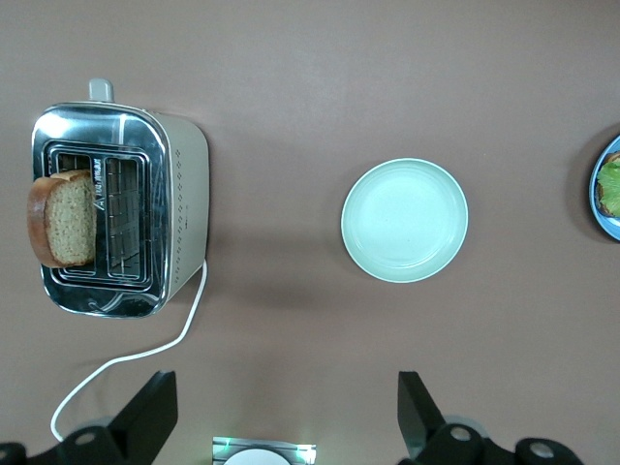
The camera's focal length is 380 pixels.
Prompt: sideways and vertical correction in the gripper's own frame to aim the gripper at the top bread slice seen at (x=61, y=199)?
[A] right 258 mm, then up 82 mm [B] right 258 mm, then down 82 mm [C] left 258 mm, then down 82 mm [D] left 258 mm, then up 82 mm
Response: [D]

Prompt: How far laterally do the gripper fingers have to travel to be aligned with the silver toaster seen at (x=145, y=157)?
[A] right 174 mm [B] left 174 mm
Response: [B]

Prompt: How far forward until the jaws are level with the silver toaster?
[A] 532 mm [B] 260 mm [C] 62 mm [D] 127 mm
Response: [B]

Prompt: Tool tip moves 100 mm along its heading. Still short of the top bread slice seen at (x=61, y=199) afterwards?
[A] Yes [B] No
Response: [A]

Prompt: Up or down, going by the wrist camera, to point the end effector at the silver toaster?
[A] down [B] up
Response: [B]

